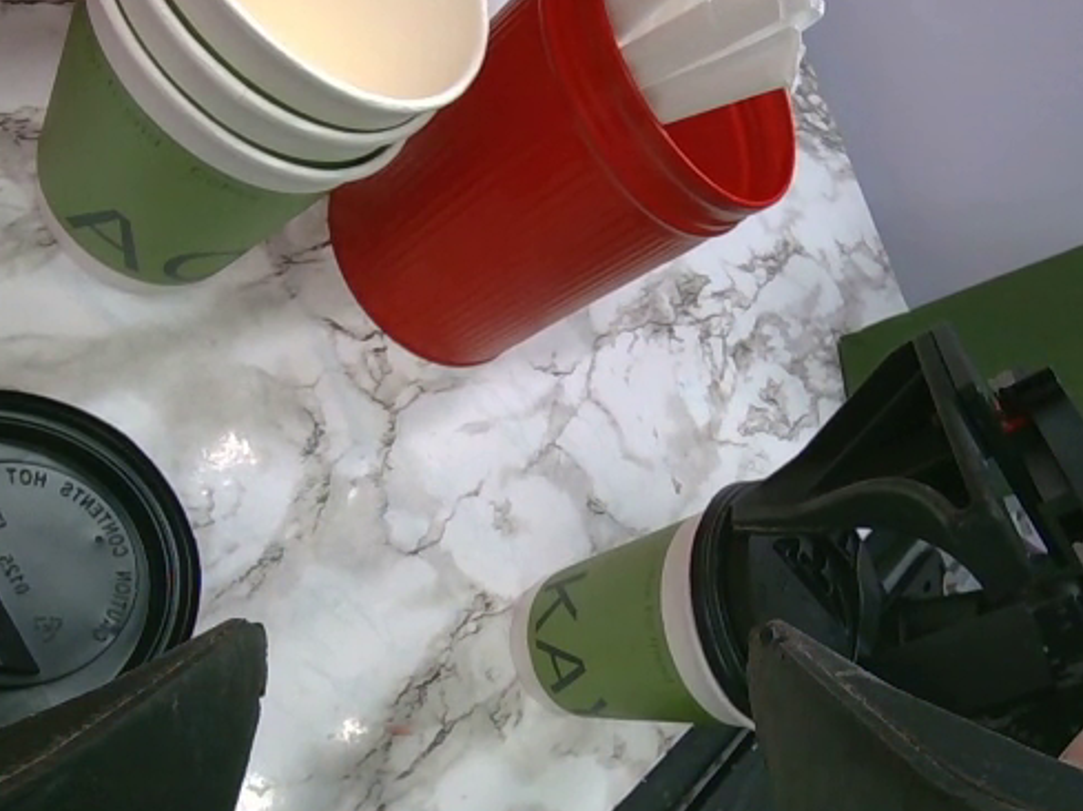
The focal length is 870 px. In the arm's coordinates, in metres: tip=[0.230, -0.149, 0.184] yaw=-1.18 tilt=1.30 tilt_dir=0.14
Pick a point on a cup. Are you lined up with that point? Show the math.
Cup: pixel (432, 32)
Where the gripper would land if lowered vertically: (157, 726)
Error right in the image ≈ -0.005 m (measured parallel to the ground, though from here the point appears right of the landing spot)
Error up in the image ≈ 0.156 m
Image right, in the arm's axes = (cos(yaw), sin(yaw)) = (cos(-1.18), sin(-1.18)) = (0.381, -0.925)
Image up, in the arm's axes = (-sin(yaw), cos(yaw)) = (0.925, 0.381)
Move = error right · image right + error up · image up = -0.005 · (0.381, -0.925) + 0.156 · (0.925, 0.381) = (0.142, 0.064) m
New position = tip + move = (0.230, -0.149) + (0.142, 0.064) = (0.372, -0.085) m
Length of the move = √(0.142² + 0.064²) = 0.156 m
Lined up (within 0.02 m)? 0.156 ≥ 0.02, so no
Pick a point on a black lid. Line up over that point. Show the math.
Black lid: pixel (14, 559)
Where the gripper would land if lowered vertically: (157, 726)
Error right in the image ≈ -0.054 m
Error up in the image ≈ 0.034 m
Image right, in the arm's axes = (cos(yaw), sin(yaw)) = (cos(-1.18), sin(-1.18)) = (0.381, -0.925)
Image up, in the arm's axes = (-sin(yaw), cos(yaw)) = (0.925, 0.381)
Move = error right · image right + error up · image up = -0.054 · (0.381, -0.925) + 0.034 · (0.925, 0.381) = (0.011, 0.063) m
New position = tip + move = (0.230, -0.149) + (0.011, 0.063) = (0.241, -0.086) m
Length of the move = √(0.011² + 0.063²) = 0.064 m
Lined up before moving (within 0.02 m)? 0.064 ≥ 0.02, so no
